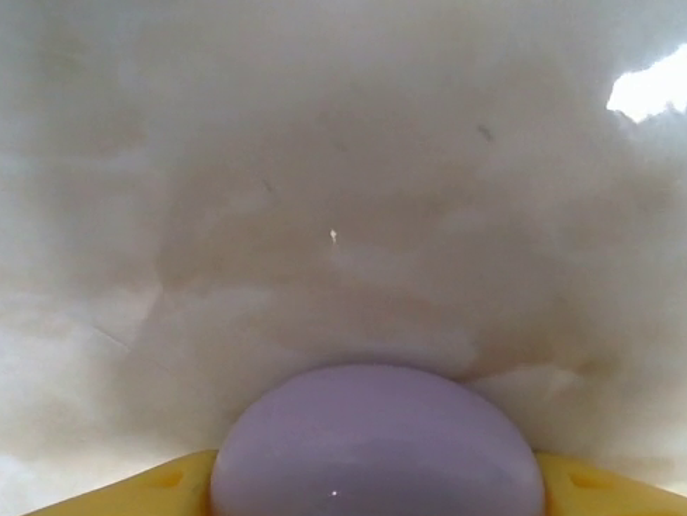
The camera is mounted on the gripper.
| distance camera to the spot at pixel <617, 63> (cm) | 5.3 |
| distance camera to the spot at pixel <0, 283> (cm) | 8.1 |
| distance camera to the spot at pixel <73, 205> (cm) | 7.2 |
